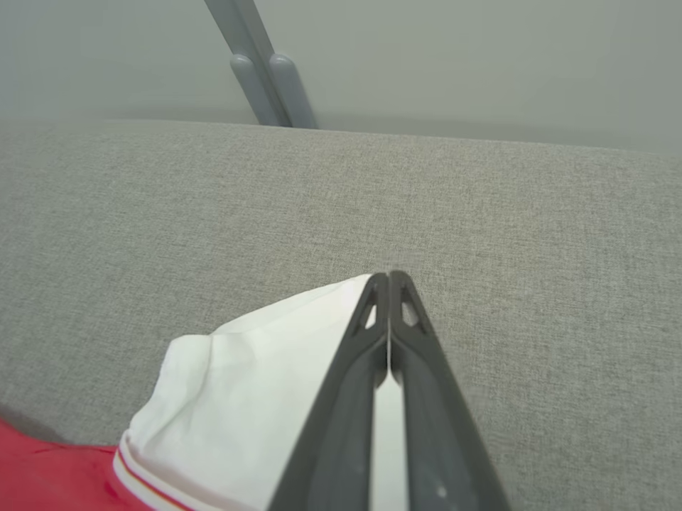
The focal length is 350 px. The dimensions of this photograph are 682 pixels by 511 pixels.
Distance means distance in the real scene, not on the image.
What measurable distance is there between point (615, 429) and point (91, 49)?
0.845 meters

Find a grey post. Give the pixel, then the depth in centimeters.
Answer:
[262, 64], 54.5 centimeters

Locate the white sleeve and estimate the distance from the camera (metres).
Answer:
(255, 384), 0.171 metres

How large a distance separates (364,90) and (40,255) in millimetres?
449

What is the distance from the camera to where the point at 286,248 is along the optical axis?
0.218 m

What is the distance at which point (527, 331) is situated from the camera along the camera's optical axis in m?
0.170

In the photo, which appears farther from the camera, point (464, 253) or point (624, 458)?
point (464, 253)

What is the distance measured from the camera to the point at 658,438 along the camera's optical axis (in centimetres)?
14.0

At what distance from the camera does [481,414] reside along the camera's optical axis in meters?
0.157

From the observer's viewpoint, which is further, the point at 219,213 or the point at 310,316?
the point at 219,213

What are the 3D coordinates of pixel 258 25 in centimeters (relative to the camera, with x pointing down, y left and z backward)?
(-31.9, 11.4, -48.9)

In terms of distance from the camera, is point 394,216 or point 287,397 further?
point 394,216

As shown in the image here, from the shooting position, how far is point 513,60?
1.379 feet

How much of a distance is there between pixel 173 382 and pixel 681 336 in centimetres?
25.1

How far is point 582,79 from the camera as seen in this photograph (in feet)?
1.354

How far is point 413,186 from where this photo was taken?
231 mm

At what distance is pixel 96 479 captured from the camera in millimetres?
165

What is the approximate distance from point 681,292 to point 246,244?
0.815 ft

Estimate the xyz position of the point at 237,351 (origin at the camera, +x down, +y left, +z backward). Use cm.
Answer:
(4.8, 5.1, -18.0)
